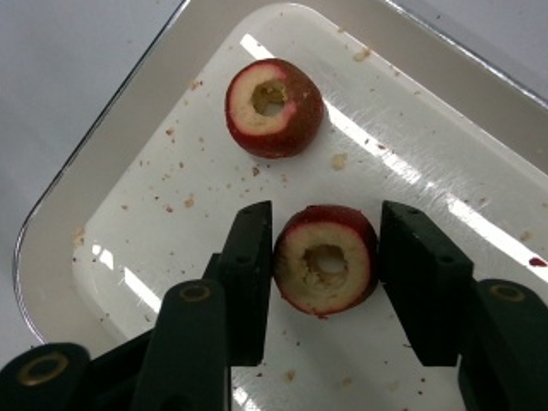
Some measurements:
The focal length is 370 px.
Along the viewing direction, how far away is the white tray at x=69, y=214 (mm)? I'd estimate 138 millimeters.
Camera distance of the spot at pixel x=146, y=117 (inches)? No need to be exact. Approximately 5 inches.
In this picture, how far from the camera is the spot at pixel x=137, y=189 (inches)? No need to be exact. Somewhere near 5 inches.
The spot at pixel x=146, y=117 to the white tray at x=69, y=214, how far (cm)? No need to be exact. Estimated: 5 centimeters.
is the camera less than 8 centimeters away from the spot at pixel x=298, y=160 no
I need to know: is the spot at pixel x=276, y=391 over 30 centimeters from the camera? no
